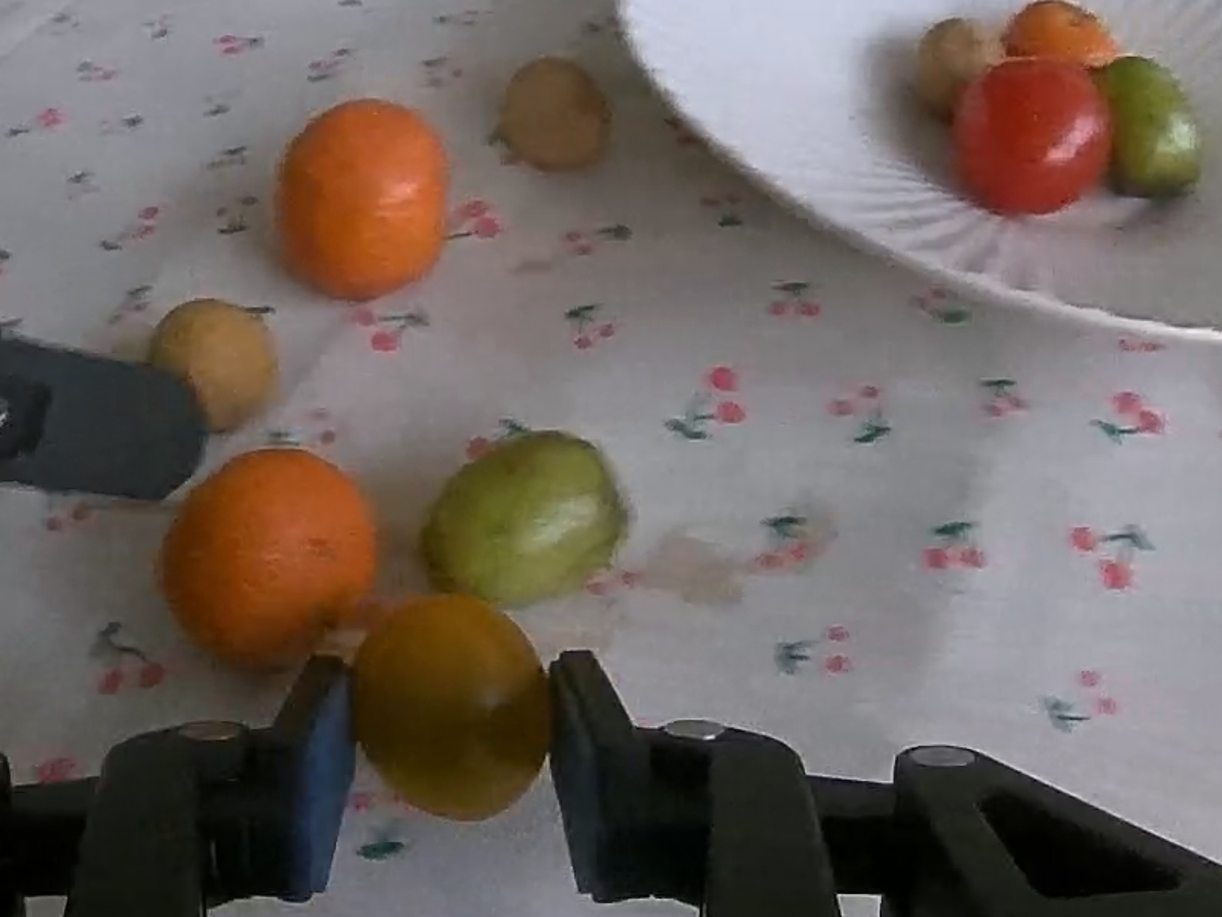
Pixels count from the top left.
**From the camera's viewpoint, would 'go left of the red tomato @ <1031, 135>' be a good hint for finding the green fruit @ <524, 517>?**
yes

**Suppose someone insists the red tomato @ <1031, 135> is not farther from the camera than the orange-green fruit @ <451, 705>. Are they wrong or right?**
wrong

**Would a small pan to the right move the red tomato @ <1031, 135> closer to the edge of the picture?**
no

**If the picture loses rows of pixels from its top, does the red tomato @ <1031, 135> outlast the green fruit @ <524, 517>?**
no

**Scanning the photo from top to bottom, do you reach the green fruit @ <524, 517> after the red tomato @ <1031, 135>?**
yes

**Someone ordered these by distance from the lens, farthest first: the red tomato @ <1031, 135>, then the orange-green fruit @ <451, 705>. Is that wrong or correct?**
correct

